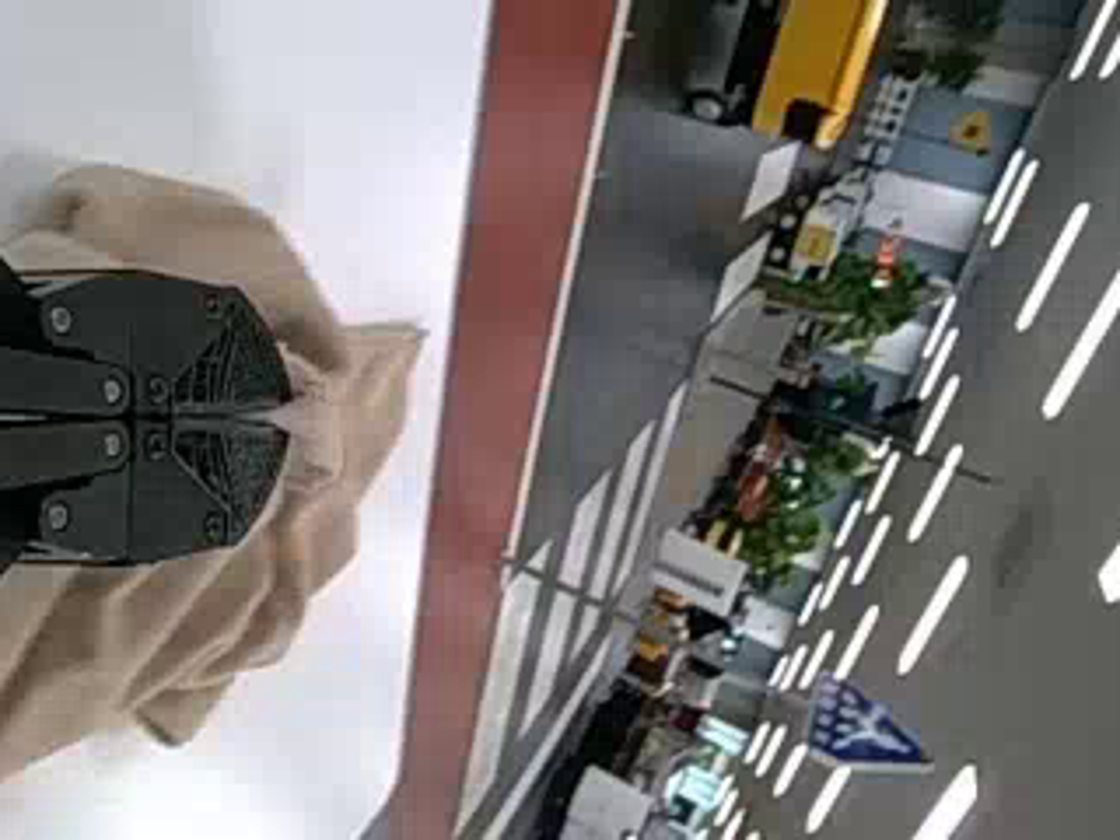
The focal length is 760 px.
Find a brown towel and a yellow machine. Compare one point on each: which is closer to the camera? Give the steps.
Brown towel: at (85, 652), depth ≈ 34.1 cm
Yellow machine: at (792, 110), depth ≈ 354.6 cm
Comparison: 34.1 < 354.6
Closer: brown towel
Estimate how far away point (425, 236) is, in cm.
54.4
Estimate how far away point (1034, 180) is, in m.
10.027
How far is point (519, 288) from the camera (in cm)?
284.7
